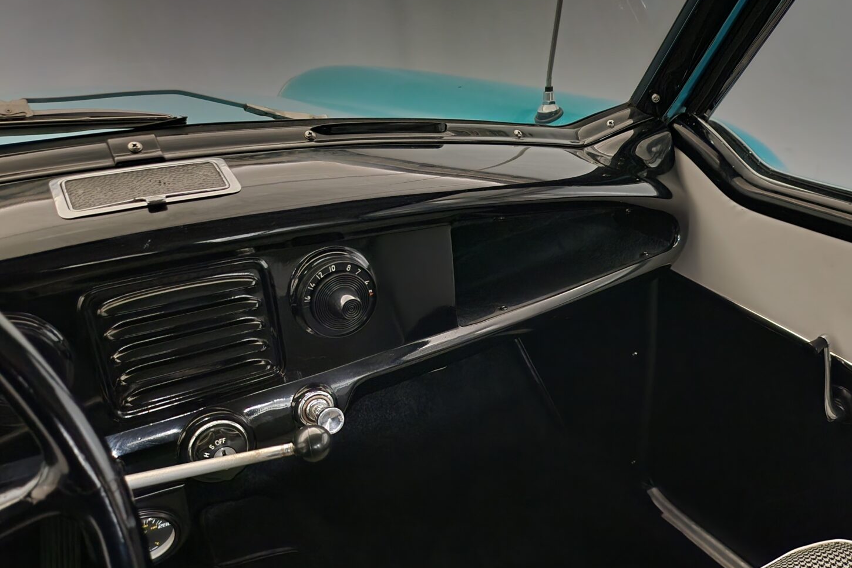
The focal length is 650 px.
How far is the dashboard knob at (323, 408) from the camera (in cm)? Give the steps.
Opposite edges: (295, 412), (343, 412)
Real span ~ 4.3 cm
Apparent span = 343 - 295 = 48 px
Depth = focal length * real span / apparent span = 650 * 4.3 / 48 = 58.2 cm
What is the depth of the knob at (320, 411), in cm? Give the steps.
Opposite edges: (295, 411), (343, 412)
Real span ~ 4.3 cm
Apparent span = sqrt((343 - 295)**2 + (412 - 411)**2) = 48 px
Depth = focal length * real span / apparent span = 650 * 4.3 / 48 = 58.2 cm
